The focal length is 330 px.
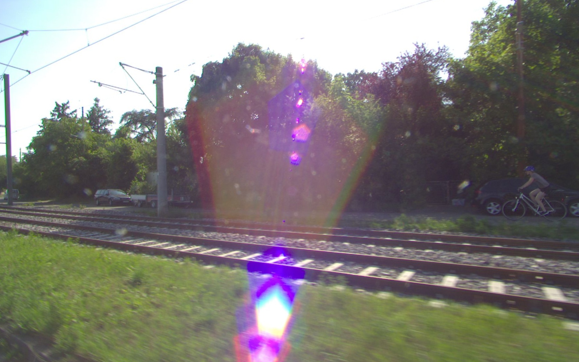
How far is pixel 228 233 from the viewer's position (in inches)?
395

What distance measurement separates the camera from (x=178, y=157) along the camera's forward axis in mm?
23033

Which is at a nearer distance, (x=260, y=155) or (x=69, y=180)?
(x=260, y=155)

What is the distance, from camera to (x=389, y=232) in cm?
924

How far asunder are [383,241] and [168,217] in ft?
37.6

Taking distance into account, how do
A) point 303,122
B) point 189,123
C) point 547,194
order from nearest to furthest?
point 547,194 < point 303,122 < point 189,123

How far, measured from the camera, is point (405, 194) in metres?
17.3

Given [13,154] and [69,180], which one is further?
[69,180]

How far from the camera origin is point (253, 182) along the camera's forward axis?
2109cm

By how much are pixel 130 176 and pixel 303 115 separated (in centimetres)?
2136

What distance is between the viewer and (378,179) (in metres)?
17.4

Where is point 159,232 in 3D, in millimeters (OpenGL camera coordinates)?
(-4247, -1623, -10627)

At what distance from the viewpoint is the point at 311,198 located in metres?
19.7

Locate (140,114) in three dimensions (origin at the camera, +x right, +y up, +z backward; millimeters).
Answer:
(-25711, 11060, -56169)

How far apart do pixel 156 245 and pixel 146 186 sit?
22.8 meters

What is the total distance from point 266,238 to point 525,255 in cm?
567

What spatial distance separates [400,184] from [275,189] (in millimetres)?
7434

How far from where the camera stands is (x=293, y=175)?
1949 centimetres

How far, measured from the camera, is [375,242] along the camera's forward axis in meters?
7.95

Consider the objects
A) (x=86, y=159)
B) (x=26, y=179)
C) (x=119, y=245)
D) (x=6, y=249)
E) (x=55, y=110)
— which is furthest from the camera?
(x=55, y=110)

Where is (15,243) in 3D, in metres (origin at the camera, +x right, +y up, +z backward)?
(-6.05, -1.32, -7.12)

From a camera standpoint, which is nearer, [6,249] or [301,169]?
[6,249]

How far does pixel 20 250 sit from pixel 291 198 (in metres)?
14.4
